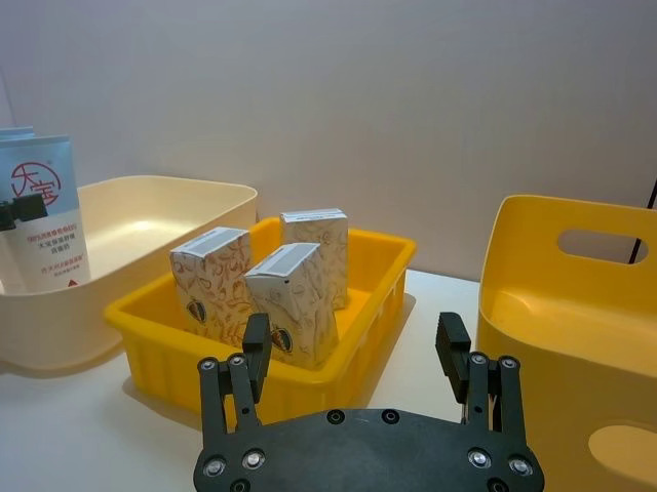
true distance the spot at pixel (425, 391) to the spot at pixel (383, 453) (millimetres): 237
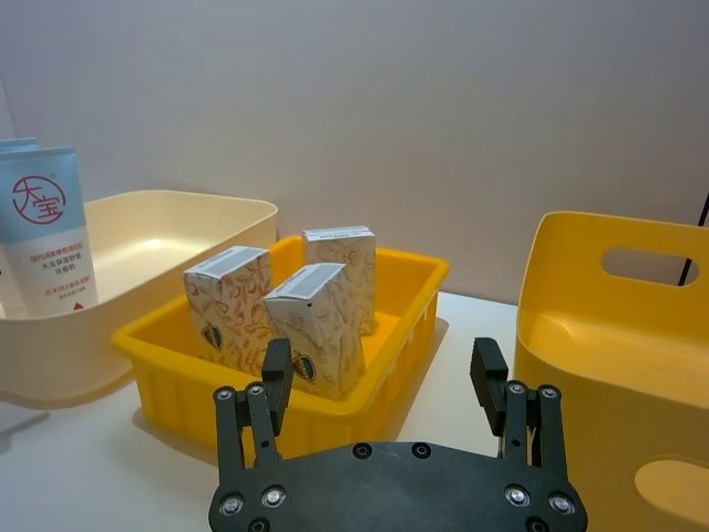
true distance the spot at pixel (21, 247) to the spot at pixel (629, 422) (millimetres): 415
